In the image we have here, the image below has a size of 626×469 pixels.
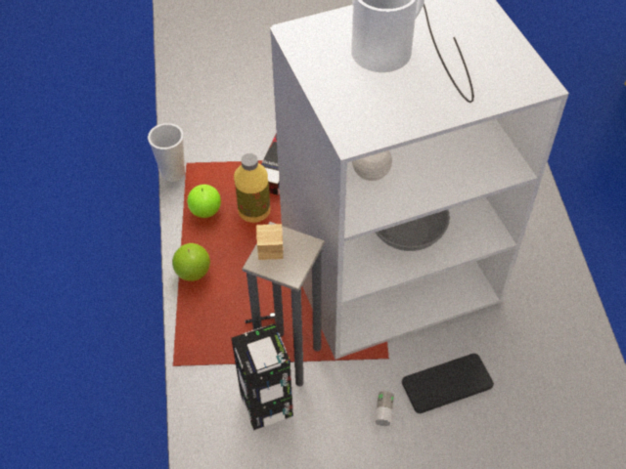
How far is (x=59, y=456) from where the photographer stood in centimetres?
206.5

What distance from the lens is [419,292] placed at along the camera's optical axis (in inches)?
60.78

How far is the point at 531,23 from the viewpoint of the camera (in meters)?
2.973

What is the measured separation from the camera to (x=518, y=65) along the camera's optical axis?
1167mm

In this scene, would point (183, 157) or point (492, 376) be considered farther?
point (183, 157)

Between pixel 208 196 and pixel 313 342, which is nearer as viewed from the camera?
pixel 313 342

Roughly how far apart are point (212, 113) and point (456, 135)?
66.7 centimetres

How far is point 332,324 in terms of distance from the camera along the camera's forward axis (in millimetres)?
1415

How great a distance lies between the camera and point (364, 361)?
4.841 feet

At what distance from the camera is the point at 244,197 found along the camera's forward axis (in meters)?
1.595

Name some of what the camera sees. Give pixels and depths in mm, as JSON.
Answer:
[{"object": "ball", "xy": [374, 166], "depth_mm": 1224}, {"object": "phone", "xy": [447, 383], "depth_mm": 1441}]

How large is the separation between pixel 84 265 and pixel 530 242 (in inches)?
50.58

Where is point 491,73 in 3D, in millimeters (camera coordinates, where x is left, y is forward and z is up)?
(-236, 1158, 213)

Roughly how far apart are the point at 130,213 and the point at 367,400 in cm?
127.0

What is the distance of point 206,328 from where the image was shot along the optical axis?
1512mm

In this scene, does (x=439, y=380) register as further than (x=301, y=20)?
Yes

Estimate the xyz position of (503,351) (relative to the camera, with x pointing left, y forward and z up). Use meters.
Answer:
(-0.322, 1.485, -0.198)

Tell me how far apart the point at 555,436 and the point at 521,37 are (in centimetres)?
63.0
